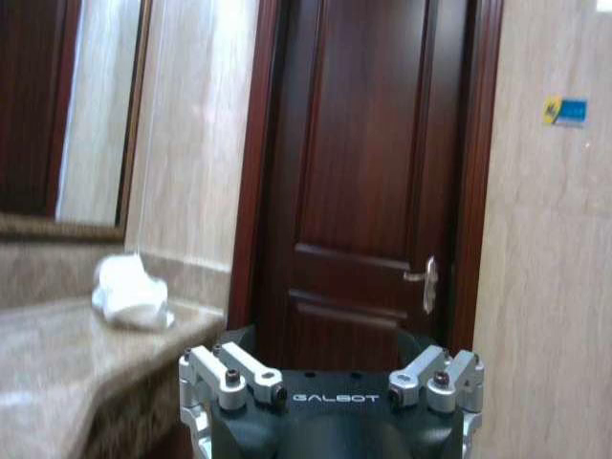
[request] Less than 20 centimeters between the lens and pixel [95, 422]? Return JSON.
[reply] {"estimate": false}
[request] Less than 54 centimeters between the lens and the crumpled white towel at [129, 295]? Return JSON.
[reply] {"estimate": false}
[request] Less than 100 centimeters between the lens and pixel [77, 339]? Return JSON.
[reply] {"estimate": true}
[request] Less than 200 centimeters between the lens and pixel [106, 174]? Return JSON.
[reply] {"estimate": true}
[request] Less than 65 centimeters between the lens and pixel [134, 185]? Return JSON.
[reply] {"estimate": false}
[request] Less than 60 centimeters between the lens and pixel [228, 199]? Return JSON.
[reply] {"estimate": false}
